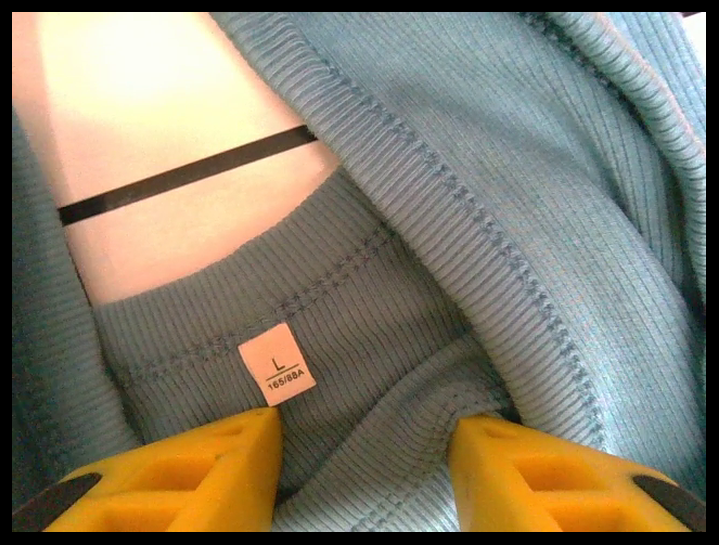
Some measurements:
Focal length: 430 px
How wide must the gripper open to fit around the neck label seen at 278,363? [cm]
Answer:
approximately 1.1cm
